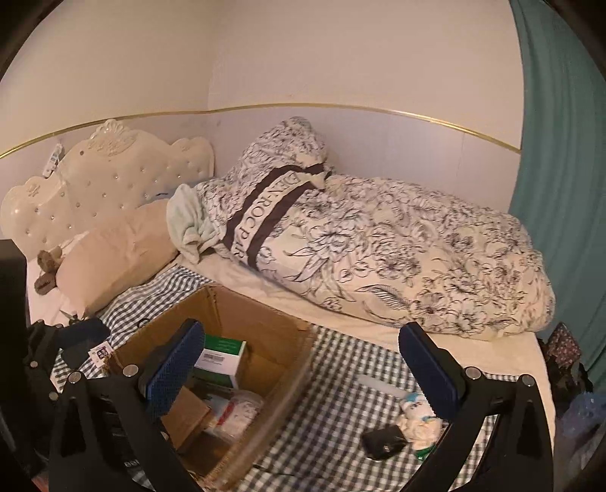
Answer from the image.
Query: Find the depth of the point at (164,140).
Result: ~126.5 cm
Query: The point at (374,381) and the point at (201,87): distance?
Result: ~203.2 cm
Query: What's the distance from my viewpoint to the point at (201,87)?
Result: ~134.2 cm
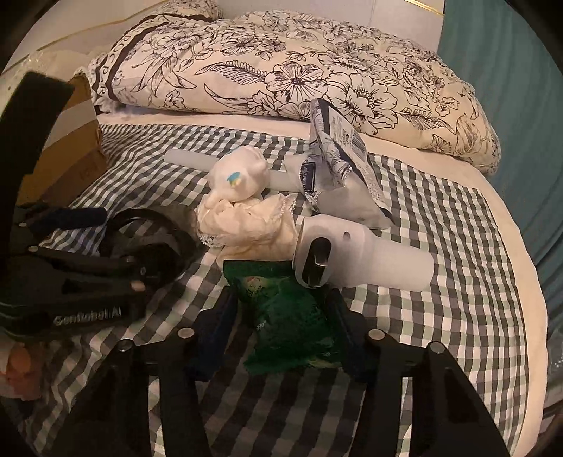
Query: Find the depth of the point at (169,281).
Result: ~13.4 cm
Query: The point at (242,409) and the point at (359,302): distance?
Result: ~10.1 cm
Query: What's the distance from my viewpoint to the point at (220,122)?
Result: ~32.8 cm
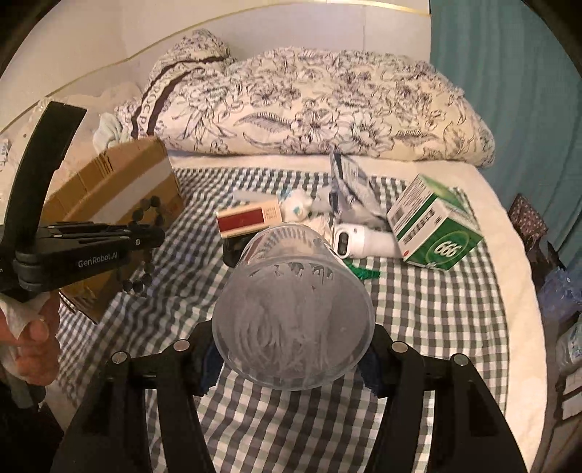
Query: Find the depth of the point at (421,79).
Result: ~43.2 cm
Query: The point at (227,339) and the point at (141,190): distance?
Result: ~30.7 cm
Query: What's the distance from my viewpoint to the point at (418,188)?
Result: ~22.3 cm
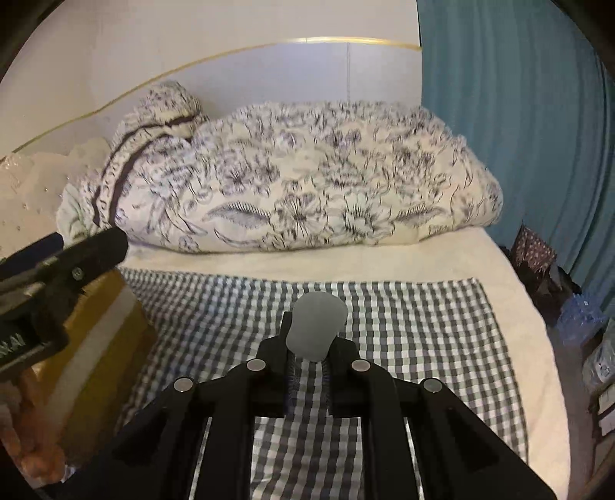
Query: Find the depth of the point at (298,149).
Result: ~51.8 cm
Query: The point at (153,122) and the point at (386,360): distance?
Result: ~88.8 cm
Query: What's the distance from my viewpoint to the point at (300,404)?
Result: ~24.3 cm
